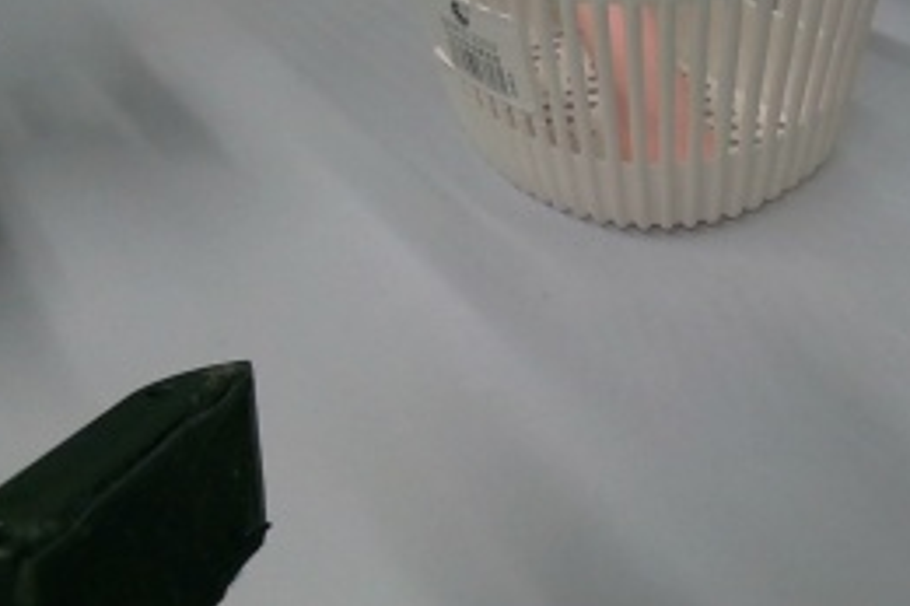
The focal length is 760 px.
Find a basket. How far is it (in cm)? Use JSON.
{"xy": [652, 29], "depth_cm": 19.1}
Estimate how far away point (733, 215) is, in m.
0.244
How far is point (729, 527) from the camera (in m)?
0.187
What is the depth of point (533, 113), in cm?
22.4
